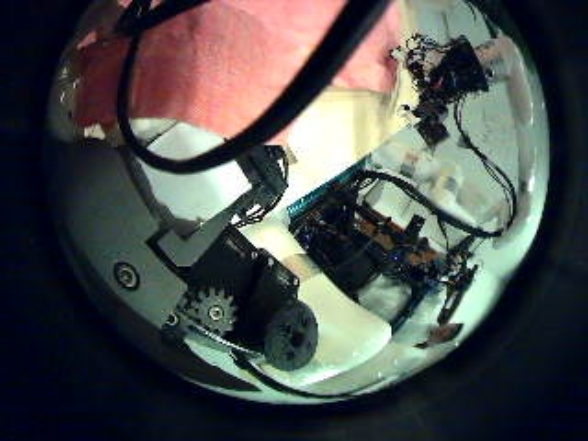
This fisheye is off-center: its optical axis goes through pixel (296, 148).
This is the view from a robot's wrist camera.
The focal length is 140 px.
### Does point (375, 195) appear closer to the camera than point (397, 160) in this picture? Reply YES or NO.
NO

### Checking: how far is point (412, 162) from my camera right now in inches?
Point (412, 162) sits about 13.3 in away.

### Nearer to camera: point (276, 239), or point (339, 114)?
Should be point (276, 239).

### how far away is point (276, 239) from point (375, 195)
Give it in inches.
About 56.3 in apart.

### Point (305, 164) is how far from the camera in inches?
Roughly 8.9 in.

